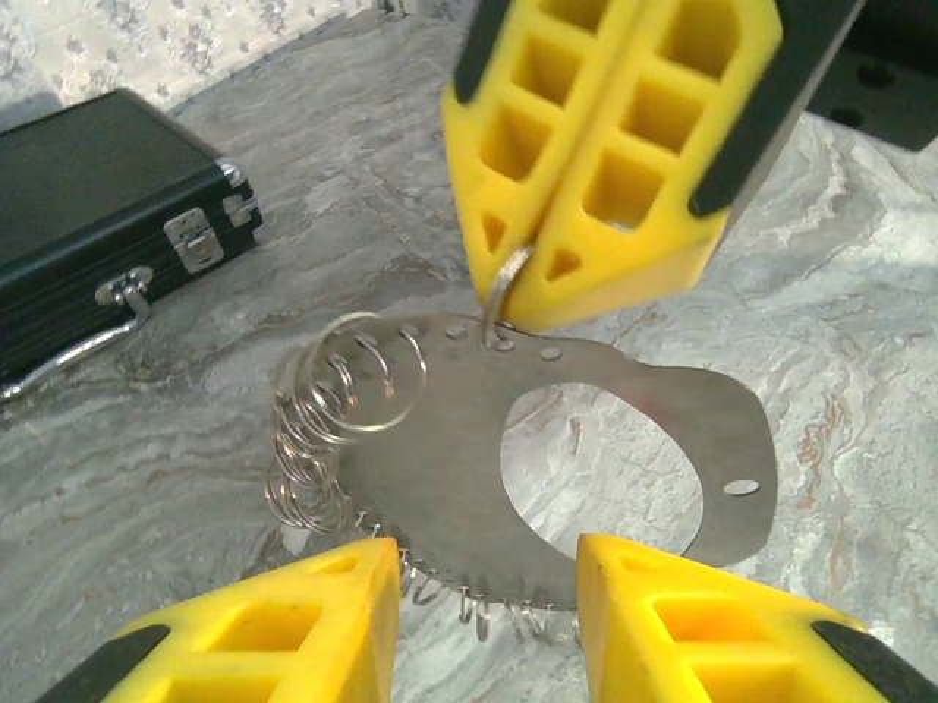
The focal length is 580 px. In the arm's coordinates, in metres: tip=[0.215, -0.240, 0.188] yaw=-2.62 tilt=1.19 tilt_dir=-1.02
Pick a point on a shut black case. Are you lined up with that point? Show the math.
Shut black case: pixel (88, 220)
Spot straight below the gripper: below the picture
Gap right in the picture ≈ -0.247 m
Gap up in the picture ≈ 0.253 m
Picture right, in the arm's axes = (cos(yaw), sin(yaw)) = (cos(-2.62), sin(-2.62)) = (-0.867, -0.498)
Picture up, in the arm's axes = (-sin(yaw), cos(yaw)) = (0.498, -0.867)
Move = gap right × picture right + gap up × picture up = -0.247 × (-0.867, -0.498) + 0.253 × (0.498, -0.867) = (0.340, -0.096) m
Target = tip + move = (0.215, -0.240) + (0.340, -0.096) = (0.555, -0.336) m
Distance to move = √(0.340² + (-0.096)²) = 0.353 m
Lined up (within 0.02 m)? 0.353 ≥ 0.02, so no
